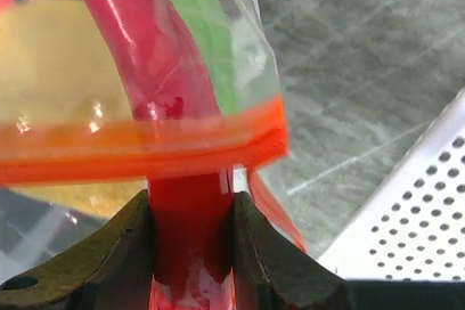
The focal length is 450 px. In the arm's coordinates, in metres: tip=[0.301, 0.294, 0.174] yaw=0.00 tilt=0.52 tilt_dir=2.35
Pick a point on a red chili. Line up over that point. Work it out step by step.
Red chili: pixel (161, 66)
Going straight down, the gripper lands at: (299, 58)
Gap right in the picture ≈ 0.003 m
Gap up in the picture ≈ 0.054 m
Picture right, in the arm's axes = (cos(yaw), sin(yaw)) = (cos(0.00), sin(0.00)) = (1.000, 0.000)
Picture up, in the arm's axes = (-sin(yaw), cos(yaw)) = (0.000, 1.000)
Move = gap right × picture right + gap up × picture up = 0.003 × (1.000, 0.000) + 0.054 × (0.000, 1.000) = (0.003, 0.054) m
Target = tip + move = (0.301, 0.294) + (0.003, 0.054) = (0.304, 0.348) m
Distance to move = √(0.003² + 0.054²) = 0.054 m
Lined up already (within 0.02 m)? 0.054 ≥ 0.02, so no
